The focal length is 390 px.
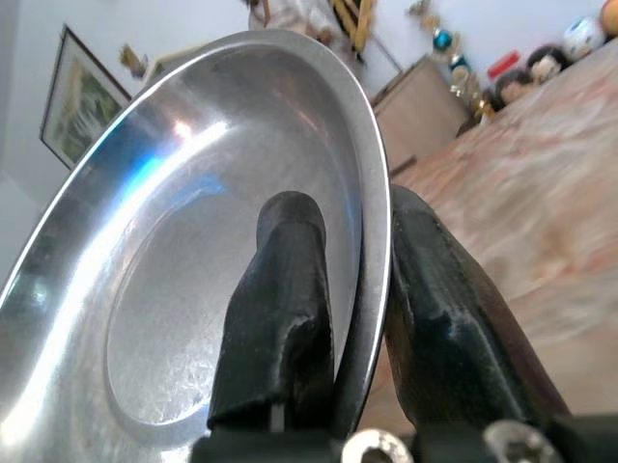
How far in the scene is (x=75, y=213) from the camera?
0.643 ft

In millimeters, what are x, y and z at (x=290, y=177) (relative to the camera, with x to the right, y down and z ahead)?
(-6, -18, 138)

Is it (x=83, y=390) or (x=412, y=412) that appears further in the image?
(x=83, y=390)

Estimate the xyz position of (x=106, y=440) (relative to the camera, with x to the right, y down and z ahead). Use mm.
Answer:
(-75, 78, 143)

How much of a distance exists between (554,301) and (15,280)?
1.176 ft

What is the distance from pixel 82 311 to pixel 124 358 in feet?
0.151

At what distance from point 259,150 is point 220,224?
1.32 inches

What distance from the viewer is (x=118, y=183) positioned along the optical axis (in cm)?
19.7

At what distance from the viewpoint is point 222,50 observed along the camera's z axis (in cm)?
15.0

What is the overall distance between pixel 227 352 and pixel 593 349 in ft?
0.897

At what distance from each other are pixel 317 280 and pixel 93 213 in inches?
6.91

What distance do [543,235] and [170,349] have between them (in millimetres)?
386

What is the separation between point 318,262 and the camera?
6.8 cm

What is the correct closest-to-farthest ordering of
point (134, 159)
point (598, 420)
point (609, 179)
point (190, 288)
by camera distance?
point (598, 420) → point (190, 288) → point (134, 159) → point (609, 179)

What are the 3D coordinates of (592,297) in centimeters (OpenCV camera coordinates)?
(20.9, 5.1, 28.4)

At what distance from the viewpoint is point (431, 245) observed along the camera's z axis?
0.068m

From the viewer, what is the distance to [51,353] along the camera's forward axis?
0.589ft

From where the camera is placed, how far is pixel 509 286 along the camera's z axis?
1.192 feet

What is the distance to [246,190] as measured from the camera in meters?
0.155

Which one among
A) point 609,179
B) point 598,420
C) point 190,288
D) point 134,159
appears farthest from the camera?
point 609,179

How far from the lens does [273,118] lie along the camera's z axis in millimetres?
149

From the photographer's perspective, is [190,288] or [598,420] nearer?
[598,420]
